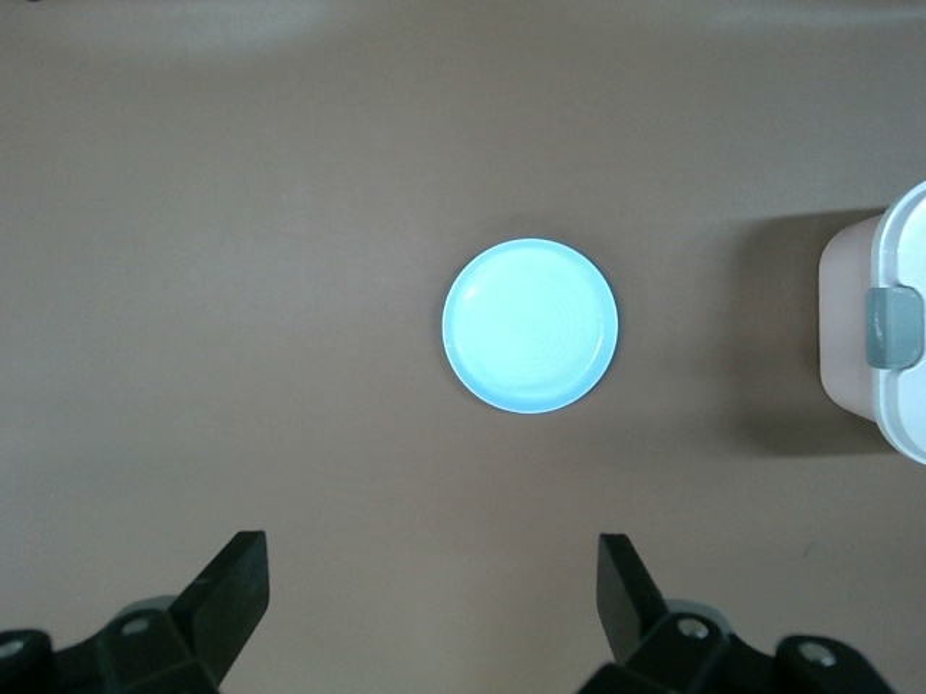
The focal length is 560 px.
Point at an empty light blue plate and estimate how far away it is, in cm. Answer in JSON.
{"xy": [531, 324], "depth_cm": 60.7}
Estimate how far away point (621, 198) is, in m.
0.594
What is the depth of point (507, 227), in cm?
60.5
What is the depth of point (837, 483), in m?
0.605
